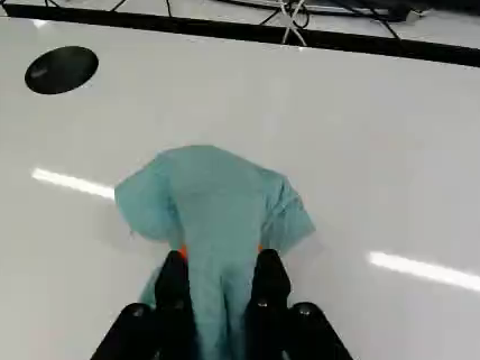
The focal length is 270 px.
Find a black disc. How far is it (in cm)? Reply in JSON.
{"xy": [62, 70], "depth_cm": 31.7}
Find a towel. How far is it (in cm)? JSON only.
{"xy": [220, 197], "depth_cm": 15.4}
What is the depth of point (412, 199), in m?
0.220
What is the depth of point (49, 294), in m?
0.196
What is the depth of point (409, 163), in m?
0.237
